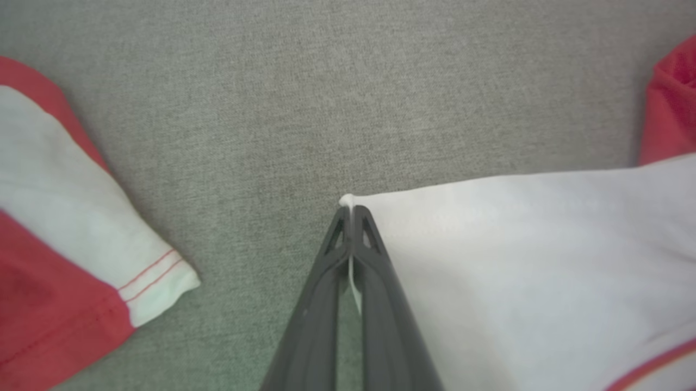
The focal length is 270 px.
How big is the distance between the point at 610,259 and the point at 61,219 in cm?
20.6

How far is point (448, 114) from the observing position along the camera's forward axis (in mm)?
119

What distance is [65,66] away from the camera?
0.126m

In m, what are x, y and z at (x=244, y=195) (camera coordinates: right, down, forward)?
(-0.043, -0.005, 0.109)

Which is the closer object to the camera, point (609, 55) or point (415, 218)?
point (415, 218)

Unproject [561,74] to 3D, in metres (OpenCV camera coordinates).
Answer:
(0.106, -0.067, 0.126)

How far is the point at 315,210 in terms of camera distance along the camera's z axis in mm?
108

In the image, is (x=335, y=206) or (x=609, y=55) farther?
(x=609, y=55)

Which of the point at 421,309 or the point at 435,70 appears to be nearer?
the point at 421,309

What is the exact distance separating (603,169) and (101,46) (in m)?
0.255

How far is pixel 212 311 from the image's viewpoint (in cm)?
10.0

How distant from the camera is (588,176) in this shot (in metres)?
0.112

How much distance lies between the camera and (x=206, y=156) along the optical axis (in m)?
0.113

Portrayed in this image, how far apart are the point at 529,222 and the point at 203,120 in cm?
14.7

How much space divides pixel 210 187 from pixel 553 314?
0.146m

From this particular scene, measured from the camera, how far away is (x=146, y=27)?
13.2cm

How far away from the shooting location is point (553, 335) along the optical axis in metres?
0.097
